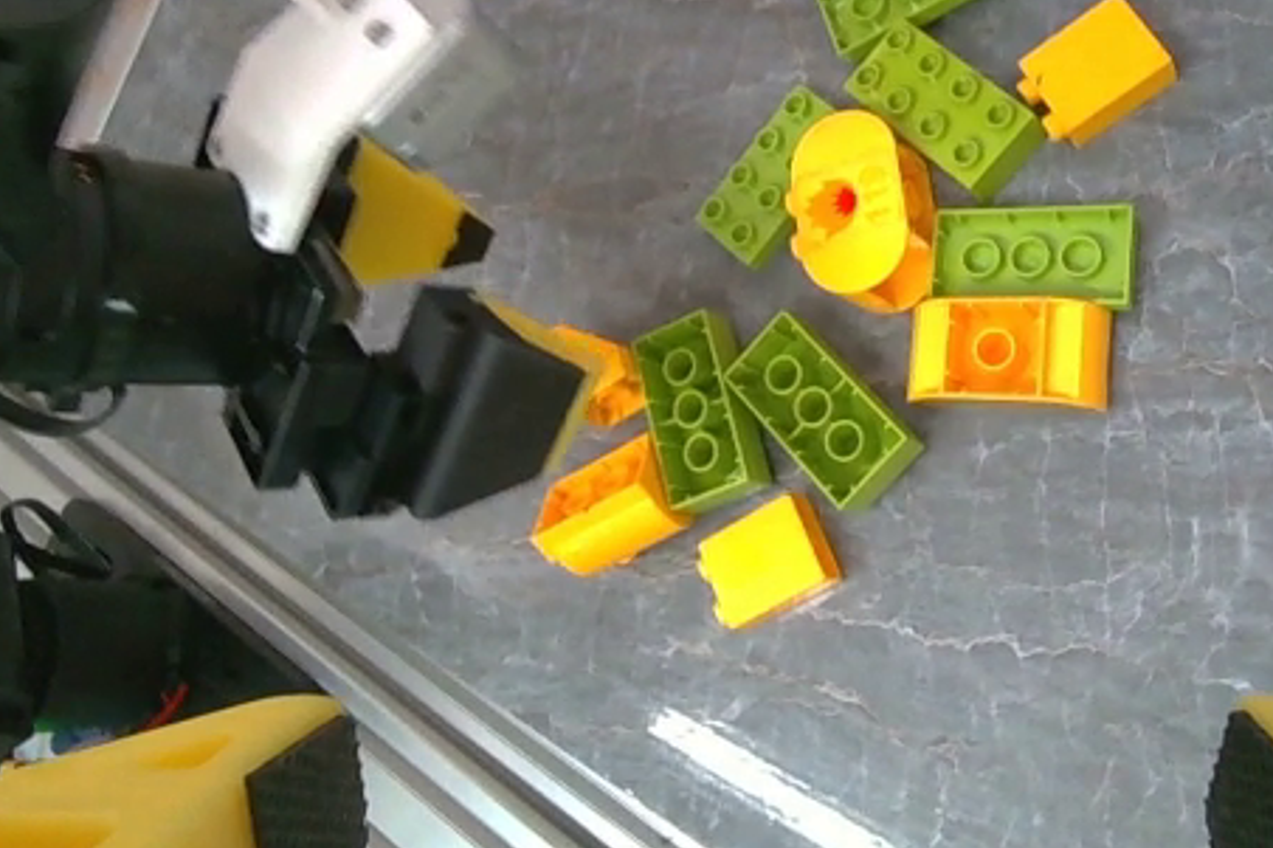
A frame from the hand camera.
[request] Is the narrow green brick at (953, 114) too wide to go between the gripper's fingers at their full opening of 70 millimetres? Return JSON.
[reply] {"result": false}
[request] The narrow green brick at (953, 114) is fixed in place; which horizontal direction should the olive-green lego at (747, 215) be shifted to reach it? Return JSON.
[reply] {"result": "right"}
